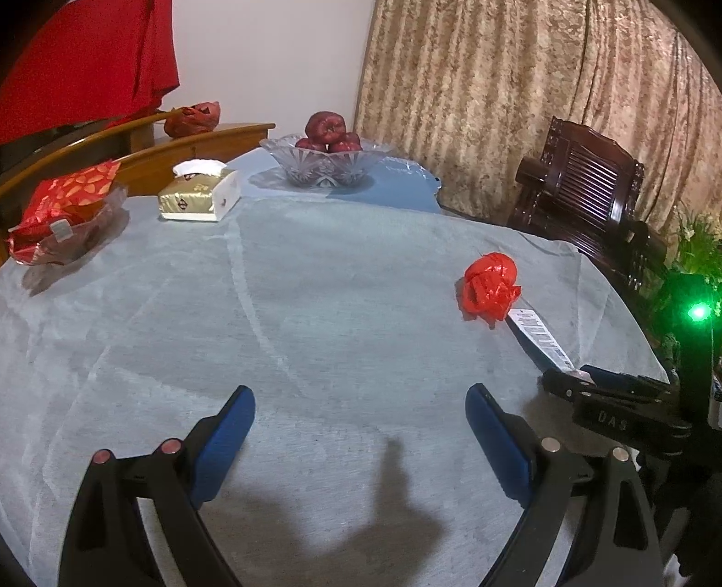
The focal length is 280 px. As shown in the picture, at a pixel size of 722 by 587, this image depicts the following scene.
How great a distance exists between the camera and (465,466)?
0.141 meters

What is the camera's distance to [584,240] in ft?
3.543

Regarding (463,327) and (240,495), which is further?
(463,327)

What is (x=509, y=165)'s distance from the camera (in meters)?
1.655

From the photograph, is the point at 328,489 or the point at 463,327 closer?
the point at 328,489

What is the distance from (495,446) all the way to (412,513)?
0.269ft

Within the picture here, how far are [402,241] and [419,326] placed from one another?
148 mm

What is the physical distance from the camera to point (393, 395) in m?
0.180

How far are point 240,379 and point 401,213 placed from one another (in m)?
0.306

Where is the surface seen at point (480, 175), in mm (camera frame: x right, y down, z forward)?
(873, -879, 1813)

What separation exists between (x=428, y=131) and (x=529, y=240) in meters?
1.876

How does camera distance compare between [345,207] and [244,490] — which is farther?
[345,207]

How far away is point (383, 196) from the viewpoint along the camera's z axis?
1.704 feet

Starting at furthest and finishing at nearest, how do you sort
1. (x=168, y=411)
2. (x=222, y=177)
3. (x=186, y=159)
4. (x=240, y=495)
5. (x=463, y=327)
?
(x=186, y=159) > (x=222, y=177) > (x=463, y=327) > (x=168, y=411) > (x=240, y=495)

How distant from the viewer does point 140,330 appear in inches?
7.45

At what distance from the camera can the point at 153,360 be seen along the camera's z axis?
0.558 ft

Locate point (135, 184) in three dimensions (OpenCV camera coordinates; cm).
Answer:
(-81.2, -40.9, 71.6)

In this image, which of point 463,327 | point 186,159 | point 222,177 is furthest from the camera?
point 186,159

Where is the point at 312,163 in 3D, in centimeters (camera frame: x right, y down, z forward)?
(-8.5, -22.8, 45.3)

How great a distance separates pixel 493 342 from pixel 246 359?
0.205 metres

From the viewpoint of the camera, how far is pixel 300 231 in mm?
346

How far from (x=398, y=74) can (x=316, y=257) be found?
2.230 meters

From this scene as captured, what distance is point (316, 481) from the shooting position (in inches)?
5.07
